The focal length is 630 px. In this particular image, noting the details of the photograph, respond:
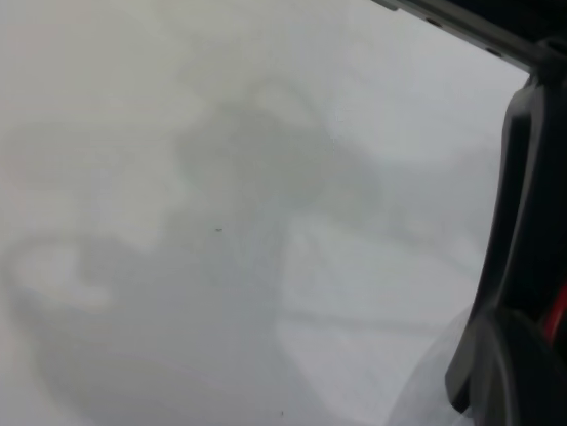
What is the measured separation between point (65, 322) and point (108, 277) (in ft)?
0.092

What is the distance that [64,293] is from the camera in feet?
0.903

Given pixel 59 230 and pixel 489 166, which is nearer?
pixel 59 230

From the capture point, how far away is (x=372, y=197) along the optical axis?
395 mm

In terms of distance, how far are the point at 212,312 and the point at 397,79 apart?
0.247 meters

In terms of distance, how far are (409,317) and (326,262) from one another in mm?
60

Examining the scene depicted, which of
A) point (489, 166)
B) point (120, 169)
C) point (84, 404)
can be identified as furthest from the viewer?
point (489, 166)

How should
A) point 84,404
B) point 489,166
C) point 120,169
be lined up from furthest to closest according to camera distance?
point 489,166 > point 120,169 > point 84,404

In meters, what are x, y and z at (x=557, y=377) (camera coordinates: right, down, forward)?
(0.042, 0.025, 0.098)

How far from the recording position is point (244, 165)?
357 mm

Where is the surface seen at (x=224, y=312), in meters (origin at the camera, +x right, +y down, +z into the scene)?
(-0.029, 0.049, 0.308)

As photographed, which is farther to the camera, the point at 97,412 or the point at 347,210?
the point at 347,210

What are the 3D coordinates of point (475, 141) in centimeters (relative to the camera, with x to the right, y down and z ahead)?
(14.5, -5.4, 47.5)

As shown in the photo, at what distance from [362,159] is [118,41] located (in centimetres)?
16.4

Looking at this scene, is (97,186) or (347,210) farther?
(347,210)

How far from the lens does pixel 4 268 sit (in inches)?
10.54

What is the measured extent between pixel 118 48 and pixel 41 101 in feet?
0.196

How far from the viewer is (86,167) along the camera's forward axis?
30.9 cm

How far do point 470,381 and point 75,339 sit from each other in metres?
0.189

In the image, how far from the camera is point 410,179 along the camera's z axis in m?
0.420

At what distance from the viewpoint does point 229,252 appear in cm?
32.5

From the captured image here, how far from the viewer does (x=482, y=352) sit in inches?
4.59

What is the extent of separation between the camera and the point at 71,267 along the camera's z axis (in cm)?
28.2
